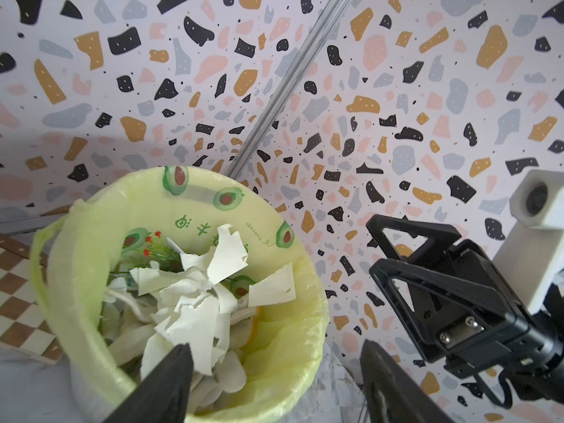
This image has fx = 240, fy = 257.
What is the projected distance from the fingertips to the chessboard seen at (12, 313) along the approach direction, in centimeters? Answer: Roughly 17.5 centimeters
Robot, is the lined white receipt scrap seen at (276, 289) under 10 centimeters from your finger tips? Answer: No
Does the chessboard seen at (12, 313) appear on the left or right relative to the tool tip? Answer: Left
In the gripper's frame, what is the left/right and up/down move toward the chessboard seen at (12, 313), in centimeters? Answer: Left: 36.6 centimeters; down: 16.6 centimeters
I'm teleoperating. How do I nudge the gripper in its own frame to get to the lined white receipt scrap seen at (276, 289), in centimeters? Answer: Left: 0.2 centimeters; down: 14.2 centimeters; forward: 19.1 centimeters
